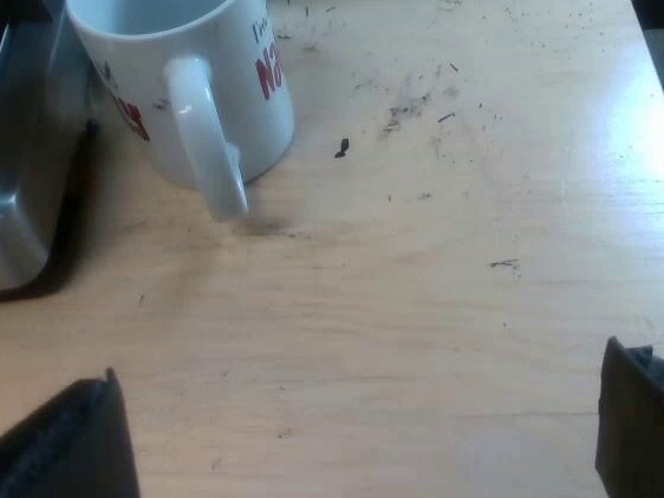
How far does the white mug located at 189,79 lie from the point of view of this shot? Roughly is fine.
0.28 meters or so.
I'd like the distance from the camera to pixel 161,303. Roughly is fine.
About 0.33 meters from the camera.
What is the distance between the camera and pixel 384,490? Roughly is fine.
The depth is 0.27 meters.
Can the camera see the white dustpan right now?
no
